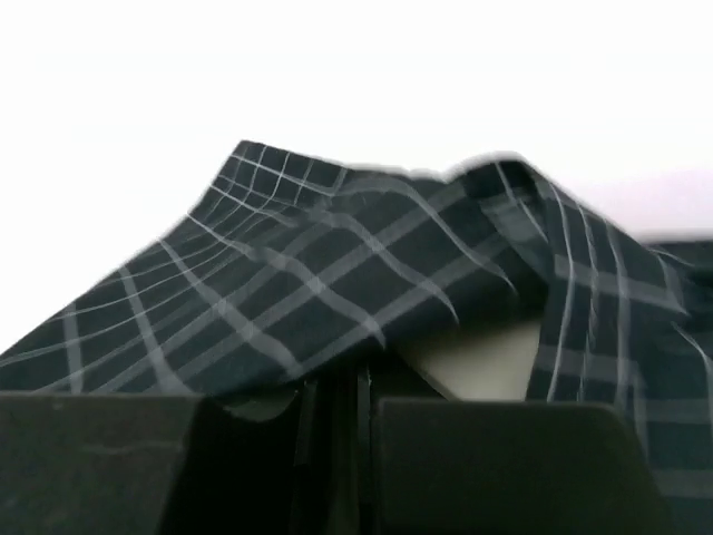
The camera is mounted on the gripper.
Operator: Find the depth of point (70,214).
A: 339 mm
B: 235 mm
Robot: B
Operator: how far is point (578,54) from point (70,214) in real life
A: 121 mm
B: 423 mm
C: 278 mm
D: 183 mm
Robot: C
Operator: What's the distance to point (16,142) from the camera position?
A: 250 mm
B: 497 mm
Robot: A
